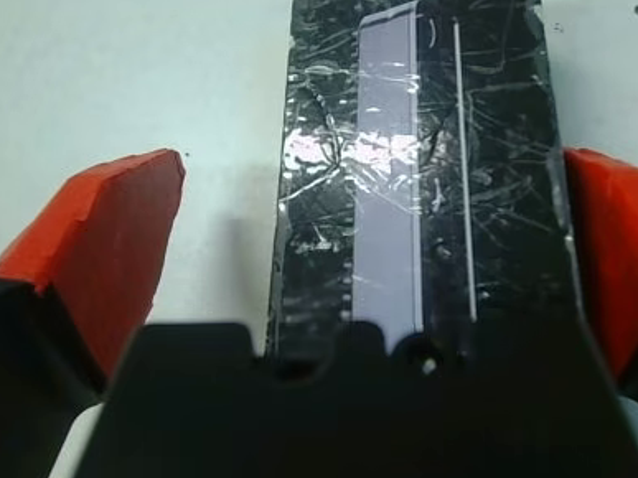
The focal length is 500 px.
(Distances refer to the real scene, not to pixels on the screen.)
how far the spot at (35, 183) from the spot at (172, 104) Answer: Estimated: 5 cm.
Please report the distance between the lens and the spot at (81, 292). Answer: 9 cm, roughly.
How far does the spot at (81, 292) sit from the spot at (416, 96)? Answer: Around 8 cm.
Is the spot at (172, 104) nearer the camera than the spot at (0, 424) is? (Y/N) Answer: N
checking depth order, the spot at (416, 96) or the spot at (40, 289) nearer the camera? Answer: Pretty sure it's the spot at (40, 289).
